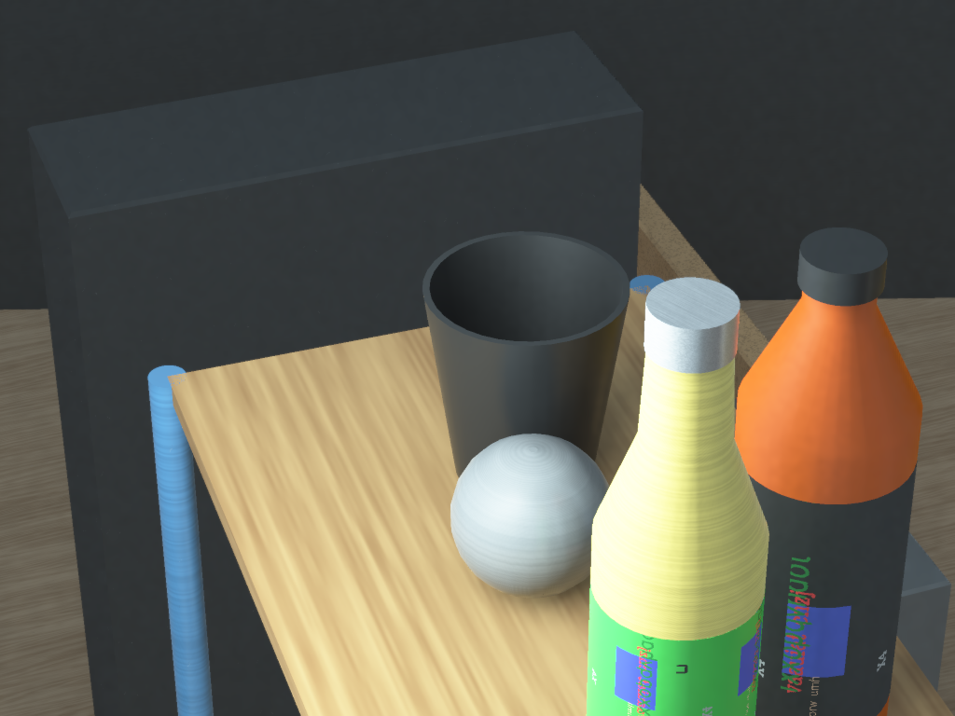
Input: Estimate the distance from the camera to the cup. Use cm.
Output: 114.8 cm.
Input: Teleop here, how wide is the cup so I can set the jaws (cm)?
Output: 7.7 cm.
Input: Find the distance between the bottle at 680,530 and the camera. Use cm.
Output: 86.4 cm.
